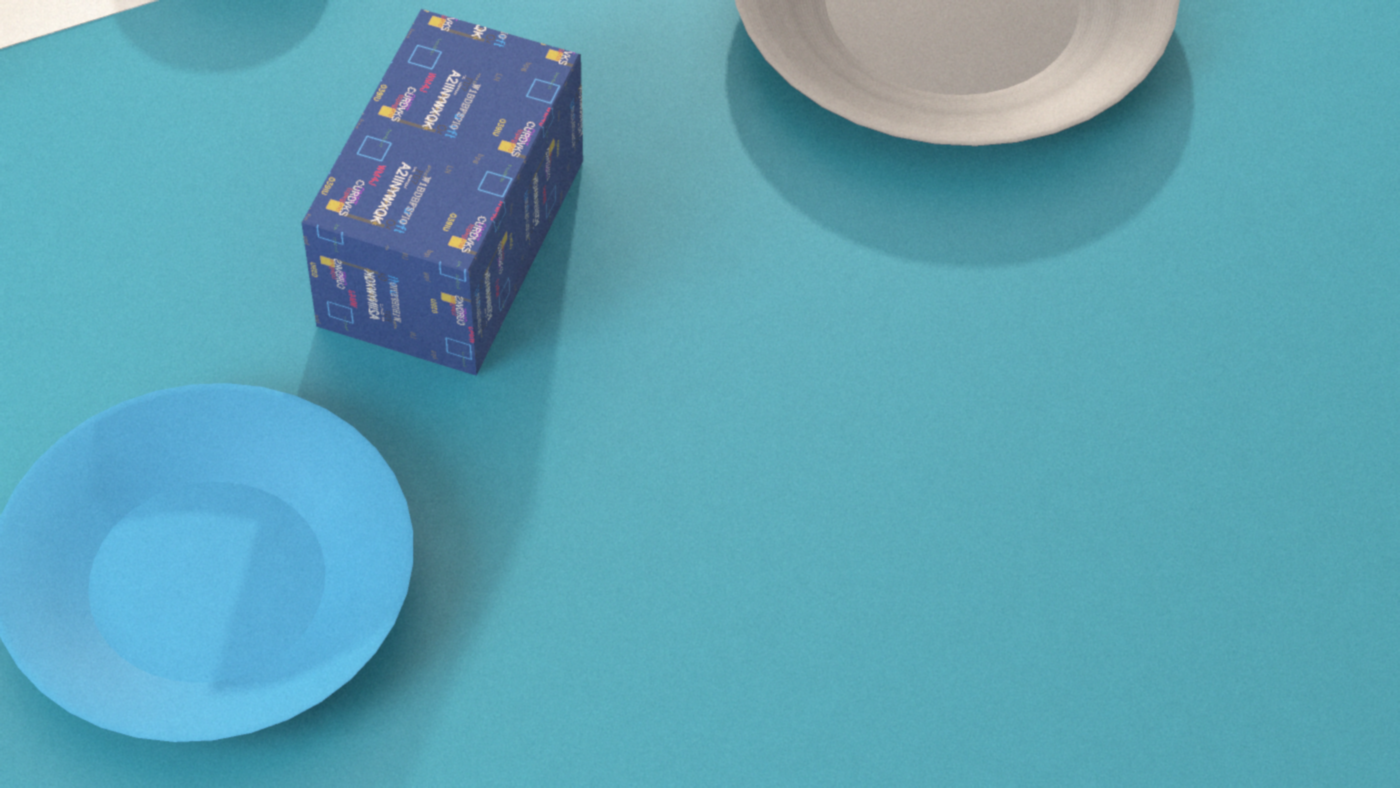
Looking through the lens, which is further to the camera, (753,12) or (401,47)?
(753,12)

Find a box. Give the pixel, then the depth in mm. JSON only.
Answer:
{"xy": [445, 191], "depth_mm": 1252}

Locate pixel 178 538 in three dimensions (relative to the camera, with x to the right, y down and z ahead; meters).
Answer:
(-0.213, 0.059, 1.233)

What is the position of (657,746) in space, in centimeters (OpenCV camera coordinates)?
(-1.7, 13.8, 118.6)

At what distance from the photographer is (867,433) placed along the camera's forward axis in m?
1.27

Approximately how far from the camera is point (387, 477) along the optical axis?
1.23 meters

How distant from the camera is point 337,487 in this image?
4.065ft

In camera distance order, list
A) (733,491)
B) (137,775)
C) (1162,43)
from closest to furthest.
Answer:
1. (137,775)
2. (733,491)
3. (1162,43)

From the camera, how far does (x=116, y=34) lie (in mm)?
1396

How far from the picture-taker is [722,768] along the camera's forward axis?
1.18 meters

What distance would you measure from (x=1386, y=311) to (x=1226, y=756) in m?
0.24

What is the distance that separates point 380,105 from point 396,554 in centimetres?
19.8

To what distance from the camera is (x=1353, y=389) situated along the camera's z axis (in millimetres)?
1292

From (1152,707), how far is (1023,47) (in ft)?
1.14

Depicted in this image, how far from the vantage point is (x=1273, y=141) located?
1.37m

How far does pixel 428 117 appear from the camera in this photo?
1.27m

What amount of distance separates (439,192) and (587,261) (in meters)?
0.10

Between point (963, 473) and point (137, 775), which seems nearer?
point (137, 775)
